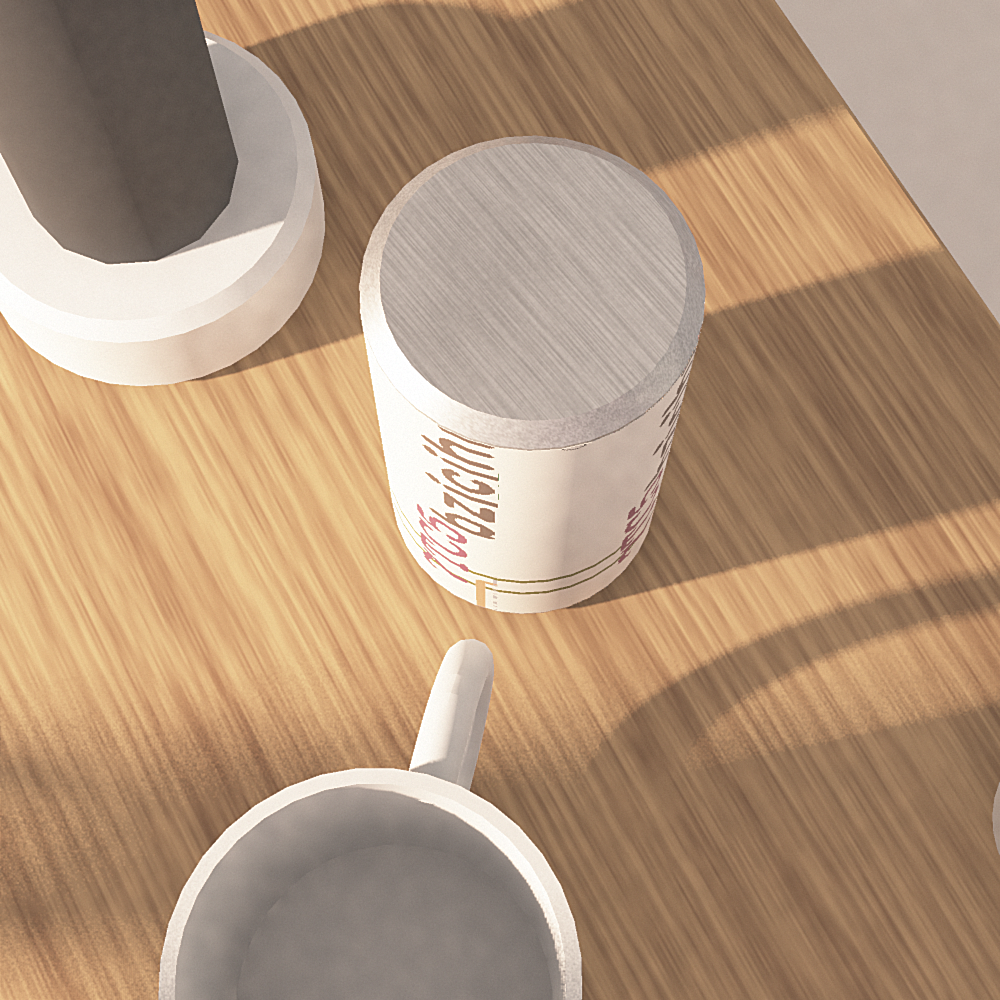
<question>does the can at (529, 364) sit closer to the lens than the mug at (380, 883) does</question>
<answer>Yes</answer>
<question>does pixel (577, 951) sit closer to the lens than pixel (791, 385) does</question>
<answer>Yes</answer>
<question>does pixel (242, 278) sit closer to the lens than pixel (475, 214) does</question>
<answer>No</answer>
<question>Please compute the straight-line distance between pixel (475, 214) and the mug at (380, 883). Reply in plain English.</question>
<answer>Pixel (475, 214) and the mug at (380, 883) sit about 16.4 centimeters from each other.</answer>
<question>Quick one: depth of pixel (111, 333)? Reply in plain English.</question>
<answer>Along the camera's viewing axis, pixel (111, 333) is 42.9 centimeters out.</answer>
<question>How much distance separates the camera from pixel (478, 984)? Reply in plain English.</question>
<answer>The depth of pixel (478, 984) is 40.7 centimeters.</answer>
